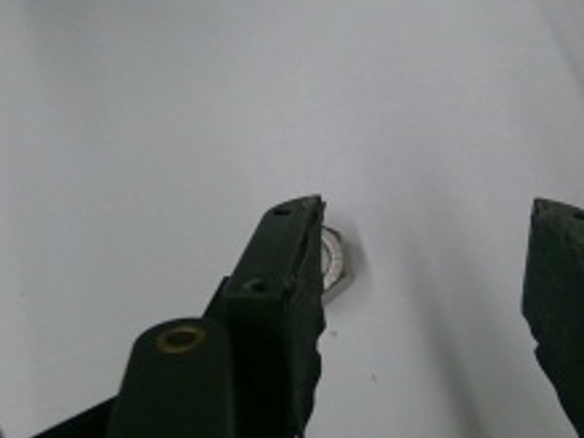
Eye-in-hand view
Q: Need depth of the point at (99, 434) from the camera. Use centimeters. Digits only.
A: 7.0
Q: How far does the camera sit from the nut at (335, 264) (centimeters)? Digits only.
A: 16.3
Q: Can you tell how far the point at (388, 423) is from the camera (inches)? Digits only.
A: 6.0
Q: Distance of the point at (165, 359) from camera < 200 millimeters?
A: Yep.
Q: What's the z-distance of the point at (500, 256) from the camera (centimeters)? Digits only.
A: 15.5
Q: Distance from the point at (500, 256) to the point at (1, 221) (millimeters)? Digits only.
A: 157
